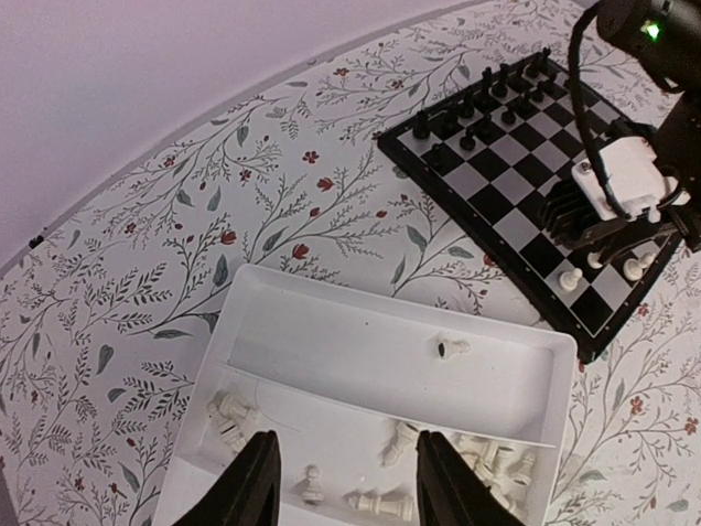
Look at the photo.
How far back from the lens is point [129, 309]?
It's 323 mm away.

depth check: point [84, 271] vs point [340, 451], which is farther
That's point [84, 271].

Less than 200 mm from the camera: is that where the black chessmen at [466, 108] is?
no

